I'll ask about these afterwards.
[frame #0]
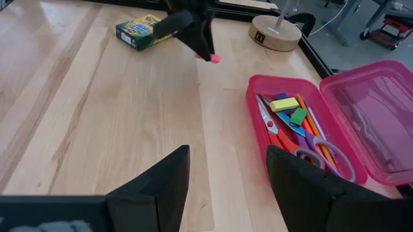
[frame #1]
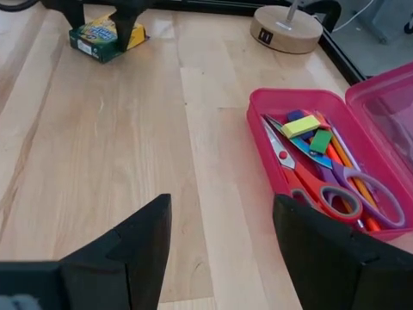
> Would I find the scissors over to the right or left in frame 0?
Right.
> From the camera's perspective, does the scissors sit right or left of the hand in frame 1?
Right.
